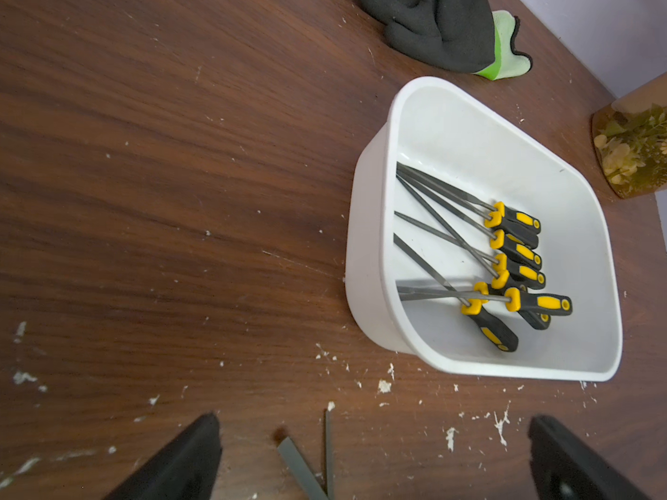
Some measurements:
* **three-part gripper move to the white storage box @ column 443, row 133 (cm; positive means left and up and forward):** -5.4, +4.9, +18.0
